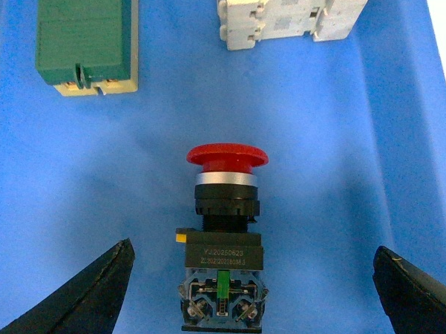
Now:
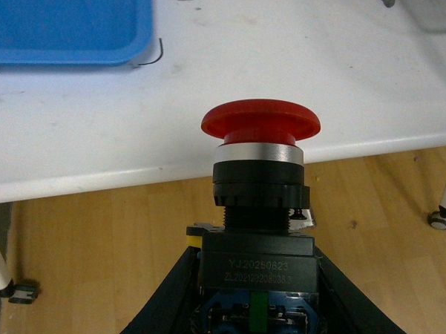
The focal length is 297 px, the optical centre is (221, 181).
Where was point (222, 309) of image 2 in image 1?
moved
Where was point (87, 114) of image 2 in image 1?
out of view
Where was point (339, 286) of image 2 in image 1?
on the gripper
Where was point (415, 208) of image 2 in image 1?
out of view
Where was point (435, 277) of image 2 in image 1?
out of view
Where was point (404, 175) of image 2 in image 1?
out of view
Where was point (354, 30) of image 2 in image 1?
out of view
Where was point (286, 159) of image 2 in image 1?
moved
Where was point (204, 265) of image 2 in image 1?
on the gripper
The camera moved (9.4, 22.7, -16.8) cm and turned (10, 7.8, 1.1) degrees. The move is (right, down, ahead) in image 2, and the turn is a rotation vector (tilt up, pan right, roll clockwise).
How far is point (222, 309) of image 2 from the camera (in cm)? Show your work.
Match in image 1: it moved, so can't triangulate
Depth by eye ≈ 7.3 cm
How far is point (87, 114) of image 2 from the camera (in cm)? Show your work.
Match in image 1: out of view, so can't triangulate
Depth by eye ≈ 26.6 cm
